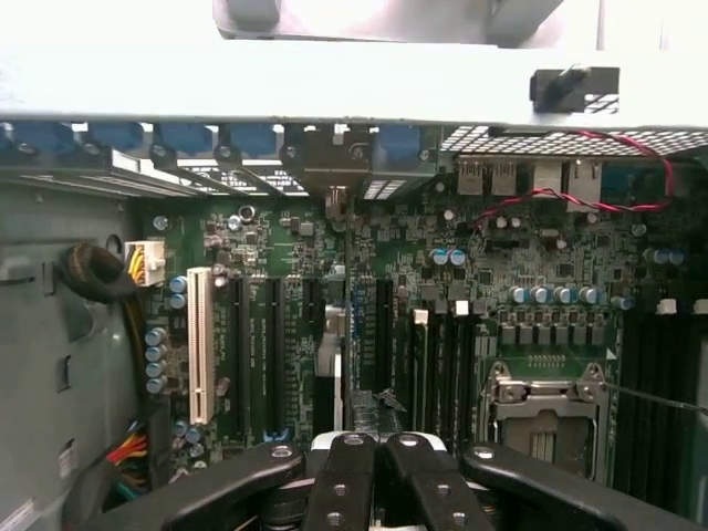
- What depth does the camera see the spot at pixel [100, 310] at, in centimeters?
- ~20.5 centimeters
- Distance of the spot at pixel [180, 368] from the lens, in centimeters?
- ~24.9 centimeters
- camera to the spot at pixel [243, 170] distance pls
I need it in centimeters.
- ~14.4 centimeters
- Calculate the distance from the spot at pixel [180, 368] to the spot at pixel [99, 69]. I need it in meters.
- ~0.191 meters
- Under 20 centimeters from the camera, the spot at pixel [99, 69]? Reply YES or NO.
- YES
